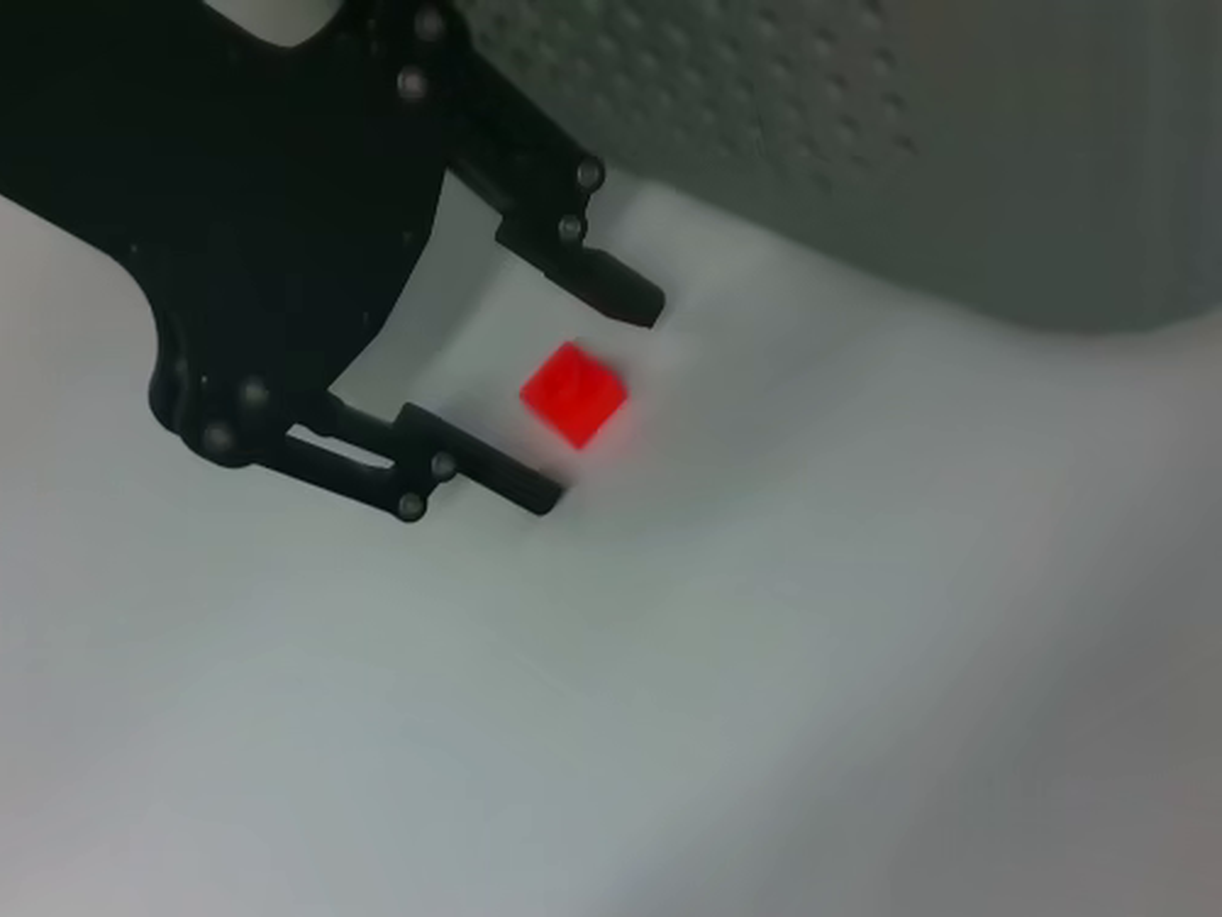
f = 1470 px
the block at <576, 393> distance to camera (cm) = 30
estimated width of the block at <576, 393> (cm) = 2
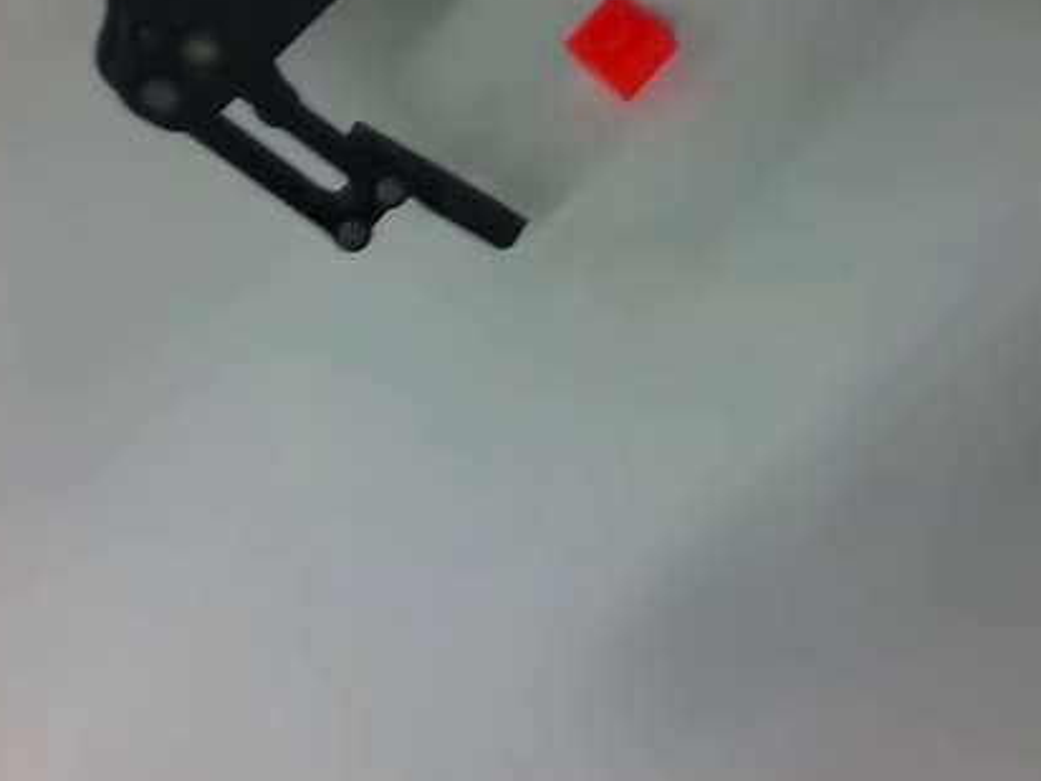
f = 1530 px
the red block at <620, 49> distance to camera (cm) = 31
estimated width of the red block at <620, 49> (cm) = 2
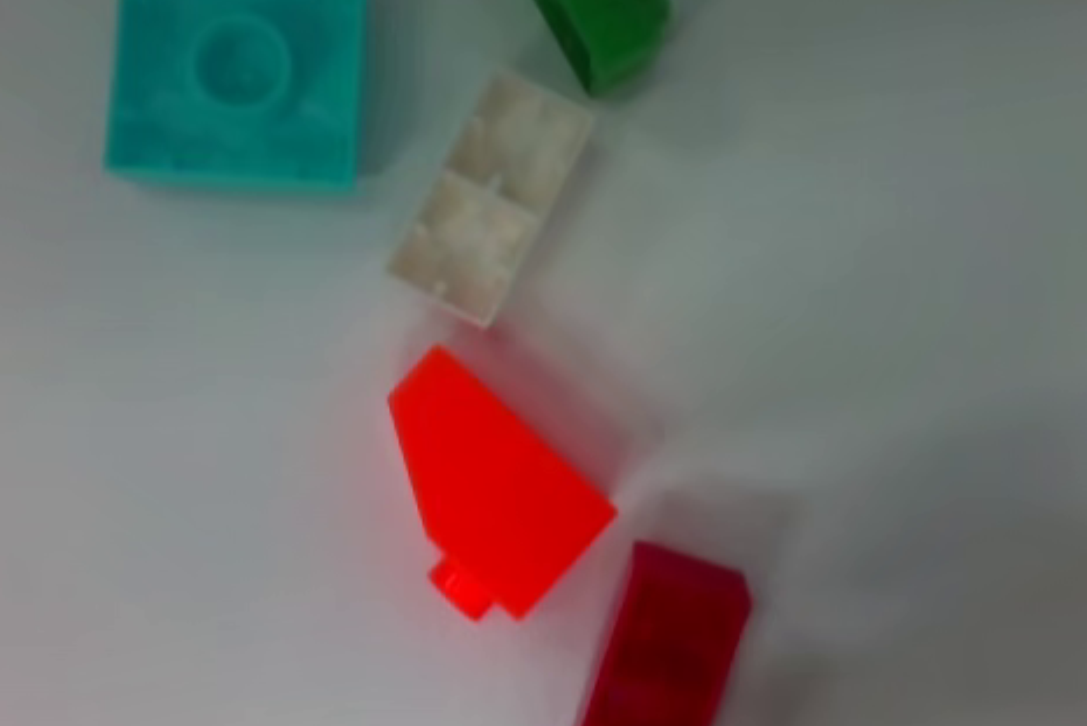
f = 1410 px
the teal block at <239, 57> distance to camera (cm) = 19
estimated width of the bright red block at <498, 489> (cm) = 2
